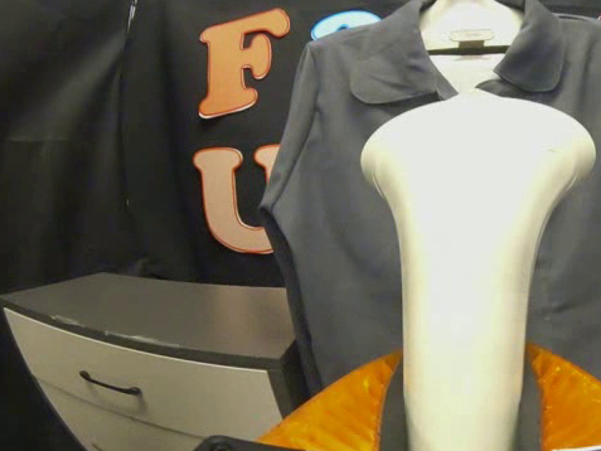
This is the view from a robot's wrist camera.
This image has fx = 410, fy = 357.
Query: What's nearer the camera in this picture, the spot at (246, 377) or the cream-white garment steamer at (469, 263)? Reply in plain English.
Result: In the depth comparison of the spot at (246, 377) and the cream-white garment steamer at (469, 263), the closer one is the cream-white garment steamer at (469, 263).
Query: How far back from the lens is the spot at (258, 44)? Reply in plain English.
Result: The z-distance from the camera to the spot at (258, 44) is 43.7 inches.
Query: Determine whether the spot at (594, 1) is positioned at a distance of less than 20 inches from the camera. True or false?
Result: False
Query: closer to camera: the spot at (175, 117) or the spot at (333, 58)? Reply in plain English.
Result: From the camera's viewpoint, the closer of the spot at (175, 117) and the spot at (333, 58) is the spot at (333, 58).
